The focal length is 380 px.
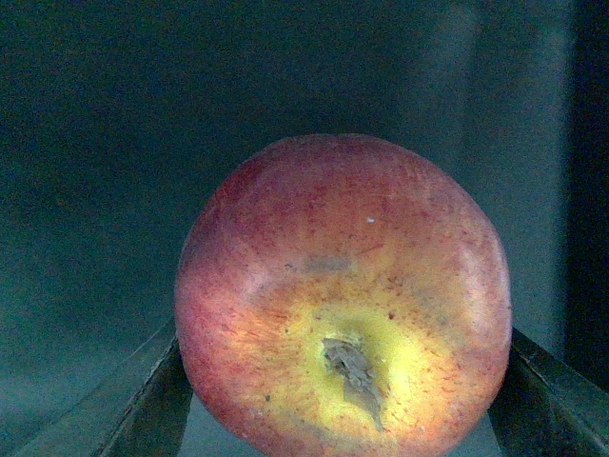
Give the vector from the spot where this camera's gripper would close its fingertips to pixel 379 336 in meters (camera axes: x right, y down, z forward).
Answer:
(0.005, -0.005, -0.037)

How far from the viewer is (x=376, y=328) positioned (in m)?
0.063

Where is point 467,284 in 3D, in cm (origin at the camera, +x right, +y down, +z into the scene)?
(2.7, 0.8, 6.3)

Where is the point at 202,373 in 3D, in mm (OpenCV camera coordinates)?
(-19, 25, 68)

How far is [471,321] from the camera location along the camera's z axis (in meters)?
0.063

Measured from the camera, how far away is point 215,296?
2.49 inches

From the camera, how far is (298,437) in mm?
64

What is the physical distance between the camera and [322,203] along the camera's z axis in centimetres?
6.1

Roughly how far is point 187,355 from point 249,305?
0.063ft

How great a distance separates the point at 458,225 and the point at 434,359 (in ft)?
0.075

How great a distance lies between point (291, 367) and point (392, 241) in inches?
1.06

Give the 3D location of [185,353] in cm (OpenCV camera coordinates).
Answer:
(-2.3, 2.3, 7.1)

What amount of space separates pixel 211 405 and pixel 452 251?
2.02 inches

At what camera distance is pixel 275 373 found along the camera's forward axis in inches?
2.51

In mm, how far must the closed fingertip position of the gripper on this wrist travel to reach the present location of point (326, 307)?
40

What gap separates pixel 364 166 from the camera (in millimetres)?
64

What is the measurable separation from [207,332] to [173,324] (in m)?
0.025

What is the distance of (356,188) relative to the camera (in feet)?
0.202

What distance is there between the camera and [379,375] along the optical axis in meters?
0.063

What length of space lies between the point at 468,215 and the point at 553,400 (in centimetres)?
3.7

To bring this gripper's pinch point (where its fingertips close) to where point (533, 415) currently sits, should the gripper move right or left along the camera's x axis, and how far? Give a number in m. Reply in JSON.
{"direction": "right", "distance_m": 0.037}
